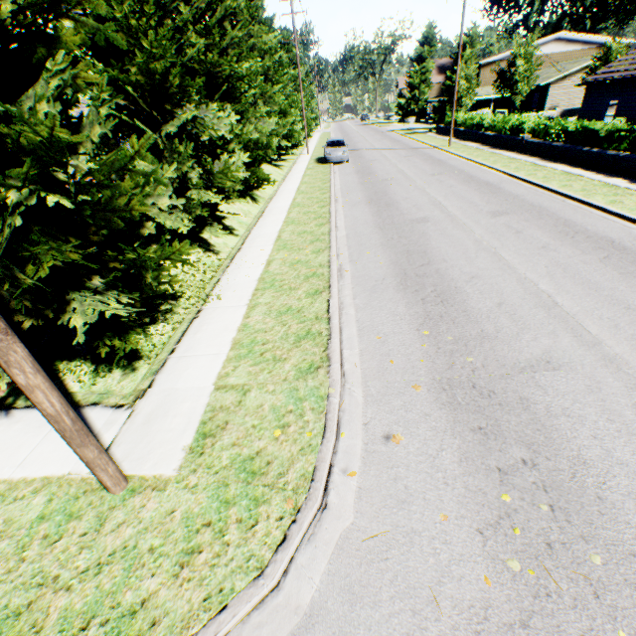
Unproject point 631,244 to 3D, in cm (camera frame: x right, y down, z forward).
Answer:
(807, -188, 819)

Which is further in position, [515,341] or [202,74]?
[202,74]

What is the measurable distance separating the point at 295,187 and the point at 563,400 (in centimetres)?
1750

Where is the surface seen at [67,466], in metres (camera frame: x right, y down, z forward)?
(-3.38, 2.00, 4.29)

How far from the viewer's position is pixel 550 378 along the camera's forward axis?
15.7 feet

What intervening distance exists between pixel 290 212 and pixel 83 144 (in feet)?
32.0

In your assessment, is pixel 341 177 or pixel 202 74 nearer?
pixel 202 74

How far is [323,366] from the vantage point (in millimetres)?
5406

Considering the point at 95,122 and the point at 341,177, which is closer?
the point at 95,122

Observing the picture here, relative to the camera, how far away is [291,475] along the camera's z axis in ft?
12.6

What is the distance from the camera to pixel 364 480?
12.4ft

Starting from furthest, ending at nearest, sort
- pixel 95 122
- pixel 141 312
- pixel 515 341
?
pixel 141 312
pixel 515 341
pixel 95 122

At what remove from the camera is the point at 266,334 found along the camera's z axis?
6379mm

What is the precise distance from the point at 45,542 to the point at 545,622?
495 cm

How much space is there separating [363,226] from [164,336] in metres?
7.97

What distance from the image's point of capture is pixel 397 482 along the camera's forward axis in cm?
371

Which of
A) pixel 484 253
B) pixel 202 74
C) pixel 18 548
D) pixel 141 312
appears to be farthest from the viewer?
pixel 202 74

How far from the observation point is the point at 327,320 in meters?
6.57

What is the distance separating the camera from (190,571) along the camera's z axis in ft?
10.2

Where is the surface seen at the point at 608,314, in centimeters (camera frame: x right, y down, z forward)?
(540, -6, 591)

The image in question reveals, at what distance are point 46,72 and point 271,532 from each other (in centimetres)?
606

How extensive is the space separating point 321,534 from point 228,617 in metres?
1.06

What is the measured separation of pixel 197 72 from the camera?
12258 mm
